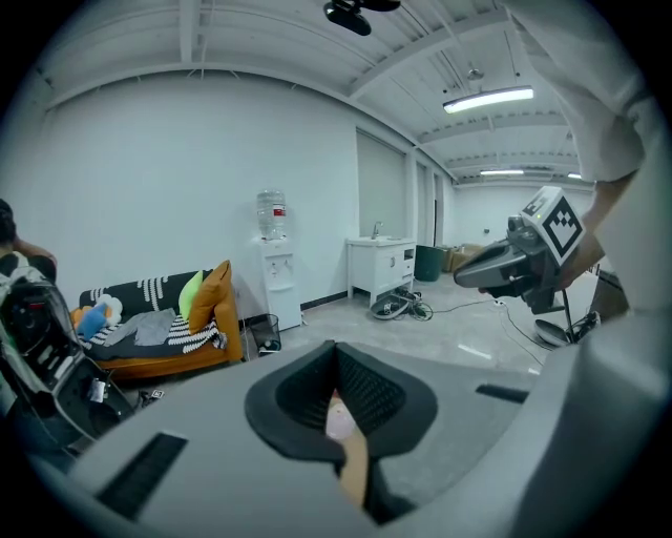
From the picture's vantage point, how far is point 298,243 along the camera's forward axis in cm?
166.4

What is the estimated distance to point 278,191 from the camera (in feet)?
4.107

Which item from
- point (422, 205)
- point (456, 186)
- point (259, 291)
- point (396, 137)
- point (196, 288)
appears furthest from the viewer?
point (456, 186)

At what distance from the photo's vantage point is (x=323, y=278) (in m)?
1.934

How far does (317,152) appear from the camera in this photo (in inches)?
62.99

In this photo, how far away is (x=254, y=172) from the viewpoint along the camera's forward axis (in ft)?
4.180

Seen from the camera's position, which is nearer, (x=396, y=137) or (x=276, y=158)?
(x=276, y=158)

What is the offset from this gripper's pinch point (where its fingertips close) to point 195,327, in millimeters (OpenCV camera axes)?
(-831, 298, 608)

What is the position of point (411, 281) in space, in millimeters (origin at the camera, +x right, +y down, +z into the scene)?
(1182, 213, 2348)

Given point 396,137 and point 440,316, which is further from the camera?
point 396,137

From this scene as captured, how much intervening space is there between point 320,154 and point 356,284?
5.443 feet

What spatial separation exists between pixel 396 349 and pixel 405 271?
1302 mm

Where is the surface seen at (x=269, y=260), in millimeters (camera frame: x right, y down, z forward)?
(-550, -62, 1250)

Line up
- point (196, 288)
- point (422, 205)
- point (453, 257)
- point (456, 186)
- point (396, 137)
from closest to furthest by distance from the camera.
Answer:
1. point (196, 288)
2. point (396, 137)
3. point (453, 257)
4. point (422, 205)
5. point (456, 186)

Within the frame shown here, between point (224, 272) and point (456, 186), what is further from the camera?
point (456, 186)

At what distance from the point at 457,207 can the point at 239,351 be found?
21.995 ft

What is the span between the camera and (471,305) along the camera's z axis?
1699 mm

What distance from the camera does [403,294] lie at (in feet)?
6.007

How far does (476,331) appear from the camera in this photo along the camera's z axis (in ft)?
3.909

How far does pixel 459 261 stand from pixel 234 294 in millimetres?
4133

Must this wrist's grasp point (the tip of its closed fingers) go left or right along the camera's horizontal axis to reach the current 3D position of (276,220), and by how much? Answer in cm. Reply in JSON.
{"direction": "left", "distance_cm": 51.0}

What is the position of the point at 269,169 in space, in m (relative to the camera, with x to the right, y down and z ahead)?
(-0.653, -0.963, 1.345)

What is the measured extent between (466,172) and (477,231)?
79.33 inches

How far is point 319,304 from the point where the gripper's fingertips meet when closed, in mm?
1902

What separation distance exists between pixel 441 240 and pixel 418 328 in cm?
390.6

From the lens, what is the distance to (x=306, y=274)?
1.779 m

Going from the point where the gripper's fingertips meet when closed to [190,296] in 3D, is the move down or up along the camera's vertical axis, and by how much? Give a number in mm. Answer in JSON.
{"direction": "down", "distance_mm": 151}
